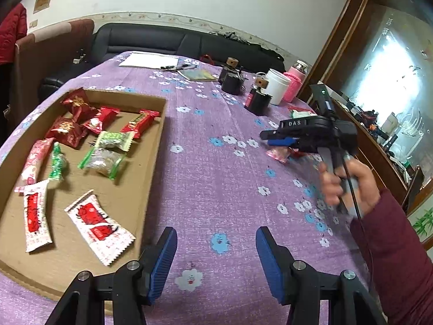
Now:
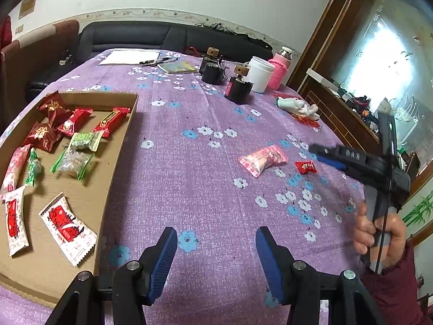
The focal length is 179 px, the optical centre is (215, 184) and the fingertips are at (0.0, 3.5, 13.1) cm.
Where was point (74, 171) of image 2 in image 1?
[106, 170]
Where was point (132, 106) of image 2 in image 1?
[161, 110]
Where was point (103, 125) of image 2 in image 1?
[133, 126]
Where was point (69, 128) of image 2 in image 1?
[97, 126]
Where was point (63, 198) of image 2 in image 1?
[93, 196]
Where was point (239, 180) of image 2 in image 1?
[263, 188]
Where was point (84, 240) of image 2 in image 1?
[118, 240]
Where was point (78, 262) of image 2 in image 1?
[110, 261]
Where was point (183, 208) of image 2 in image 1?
[214, 212]
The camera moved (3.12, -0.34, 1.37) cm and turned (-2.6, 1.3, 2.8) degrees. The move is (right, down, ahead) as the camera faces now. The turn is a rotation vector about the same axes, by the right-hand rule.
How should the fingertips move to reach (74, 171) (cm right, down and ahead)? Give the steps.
Match in image 1: (106, 170)
Lens distortion: too large to triangulate
Estimated depth ≈ 15.2 cm
Right of the camera ≈ -15.6 cm
Down from the camera ≈ -1.3 cm
From the fingertips = (right, down, depth) − fingertips = (-15.6, -1.3, 15.2) − (0.0, 3.5, 13.1) = (-15.6, -4.8, 2.1) cm
Between the fingers? no
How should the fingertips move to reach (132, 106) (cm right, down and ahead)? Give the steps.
Match in image 1: (161, 110)
Lens distortion: too large to triangulate
Estimated depth ≈ 25.1 cm
Right of the camera ≈ -13.7 cm
Down from the camera ≈ -12.8 cm
From the fingertips = (right, down, depth) − fingertips = (-13.7, -12.8, 25.1) − (0.0, 3.5, 13.1) = (-13.7, -16.3, 12.0) cm
Between the fingers? no
